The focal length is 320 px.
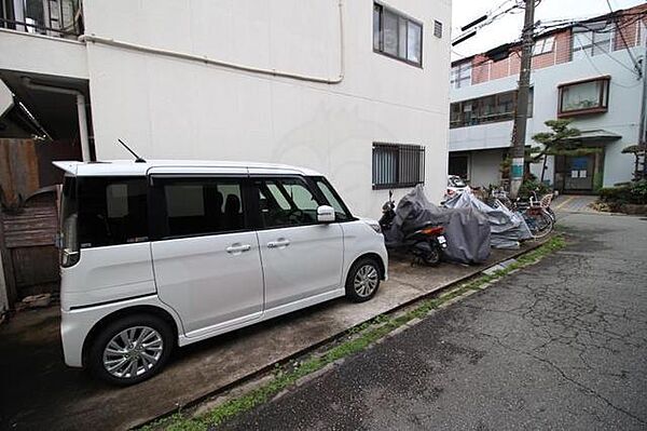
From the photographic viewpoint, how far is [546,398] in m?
2.46

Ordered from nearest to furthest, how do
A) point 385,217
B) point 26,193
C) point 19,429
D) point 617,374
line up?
point 19,429, point 617,374, point 26,193, point 385,217

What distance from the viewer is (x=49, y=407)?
2.51 metres

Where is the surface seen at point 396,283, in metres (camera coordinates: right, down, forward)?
(1.15, 1.07, 5.07)

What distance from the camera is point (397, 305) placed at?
4.23 m

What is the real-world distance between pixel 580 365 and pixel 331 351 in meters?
2.25

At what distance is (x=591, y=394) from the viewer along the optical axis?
8.16 ft

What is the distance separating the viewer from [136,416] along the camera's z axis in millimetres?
2357

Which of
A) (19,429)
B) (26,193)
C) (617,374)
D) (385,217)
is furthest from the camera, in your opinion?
(385,217)

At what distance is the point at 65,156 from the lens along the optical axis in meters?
4.78

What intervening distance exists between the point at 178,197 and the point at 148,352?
1.37m

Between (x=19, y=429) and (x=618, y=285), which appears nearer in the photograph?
(x=19, y=429)

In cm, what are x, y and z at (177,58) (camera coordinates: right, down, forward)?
(-205, -220, 451)

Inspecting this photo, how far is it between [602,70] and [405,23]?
46.7 feet

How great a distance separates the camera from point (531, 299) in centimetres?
445

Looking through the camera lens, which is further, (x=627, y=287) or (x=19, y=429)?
(x=627, y=287)

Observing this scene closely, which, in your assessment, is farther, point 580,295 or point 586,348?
point 580,295

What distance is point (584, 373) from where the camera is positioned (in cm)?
277

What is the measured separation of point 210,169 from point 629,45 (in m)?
20.8

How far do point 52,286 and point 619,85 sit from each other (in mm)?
22116

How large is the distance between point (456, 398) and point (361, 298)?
191 cm

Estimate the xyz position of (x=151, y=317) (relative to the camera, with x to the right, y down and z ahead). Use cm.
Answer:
(-149, 88, 277)

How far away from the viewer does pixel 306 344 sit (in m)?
3.29
